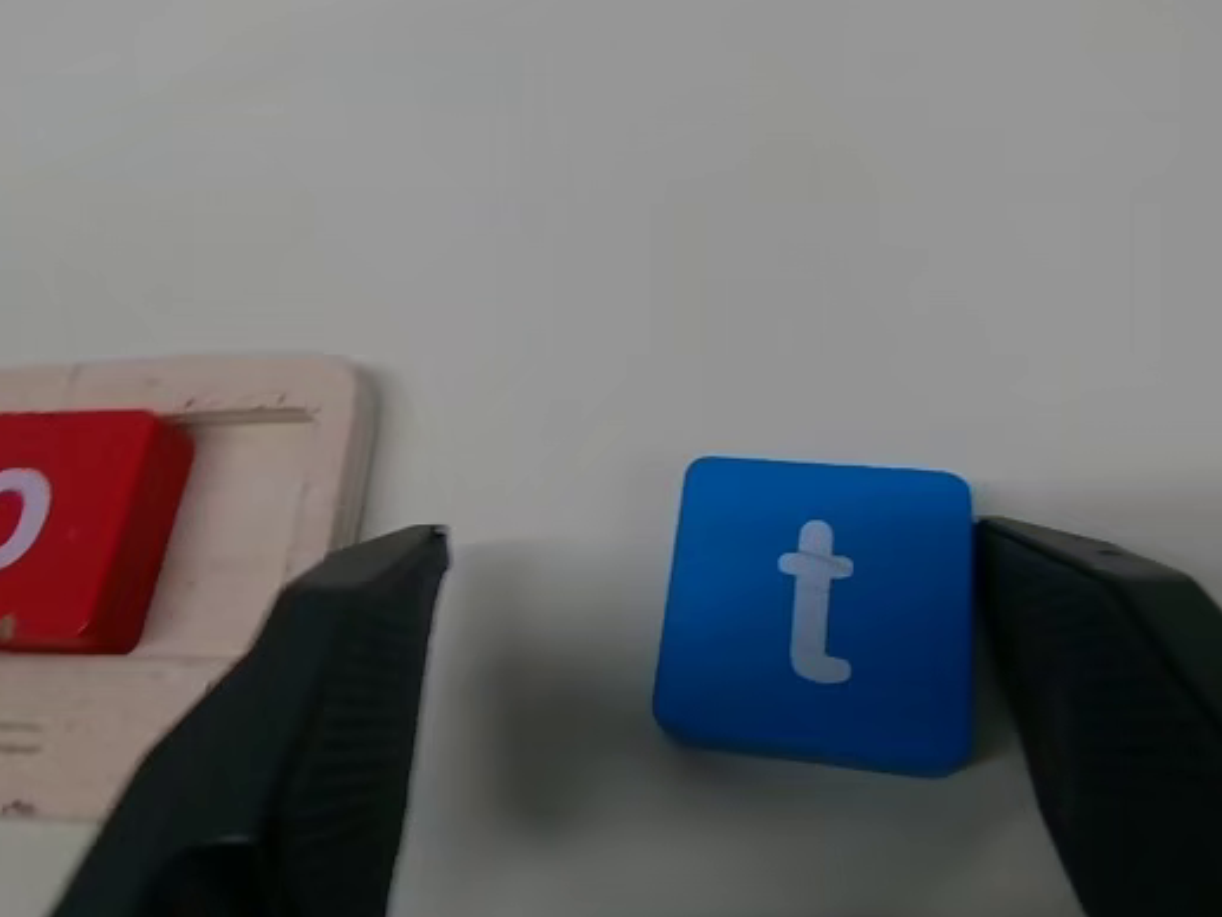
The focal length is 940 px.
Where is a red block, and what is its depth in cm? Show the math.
Location: (41, 537)
Edge pixels: (3, 648), (71, 414)
Span in the image = sqrt((71 - 3)^2 + (648 - 414)^2) = 244 px
True span: about 3.1 cm
Depth = focal length * true span / span in the image = 940 * 3.1 / 244 = 11.9 cm
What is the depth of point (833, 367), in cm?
12.4
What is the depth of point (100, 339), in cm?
14.0
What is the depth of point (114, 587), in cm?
11.3
